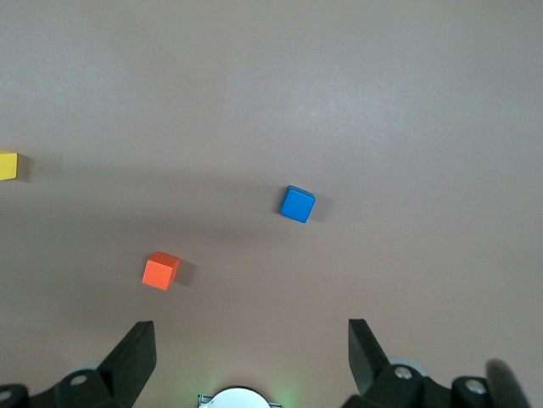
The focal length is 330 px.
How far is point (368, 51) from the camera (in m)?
0.574
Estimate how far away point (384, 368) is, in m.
0.112
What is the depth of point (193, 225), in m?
0.650
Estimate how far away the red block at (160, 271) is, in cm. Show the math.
Real size ≈ 6.6 cm
Endpoints: (155, 287), (166, 254)
Size in the image = √((166 - 155)² + (287 - 254)²) = 35 px
Depth = focal length × real size / size in the image = 330 × 6.6 / 35 = 62.2 cm
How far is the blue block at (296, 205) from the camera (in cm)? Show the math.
Real size ≈ 5.5 cm
Endpoints: (292, 218), (303, 190)
Size in the image = √((303 - 292)² + (218 - 190)²) = 30 px
Depth = focal length × real size / size in the image = 330 × 5.5 / 30 = 60.5 cm
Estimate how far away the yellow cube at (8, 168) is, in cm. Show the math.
Real size ≈ 5.2 cm
Endpoints: (8, 151), (8, 178)
Size in the image = 178 - 151 = 27 px
Depth = focal length × real size / size in the image = 330 × 5.2 / 27 = 63.6 cm
